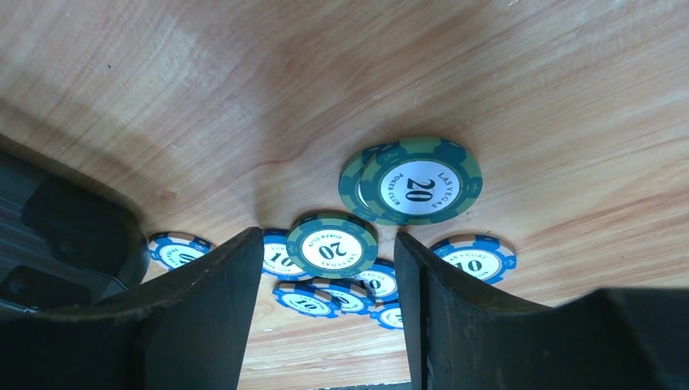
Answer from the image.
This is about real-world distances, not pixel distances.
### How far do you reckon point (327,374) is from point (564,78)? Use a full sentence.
Taking depth into account, point (327,374) and point (564,78) are 30.3 cm apart.

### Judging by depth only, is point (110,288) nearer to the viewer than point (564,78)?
No.

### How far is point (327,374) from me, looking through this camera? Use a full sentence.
The range from the camera to point (327,374) is 31.3 cm.

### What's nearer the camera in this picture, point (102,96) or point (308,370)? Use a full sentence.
Measured from the camera, the closer of point (102,96) and point (308,370) is point (102,96).

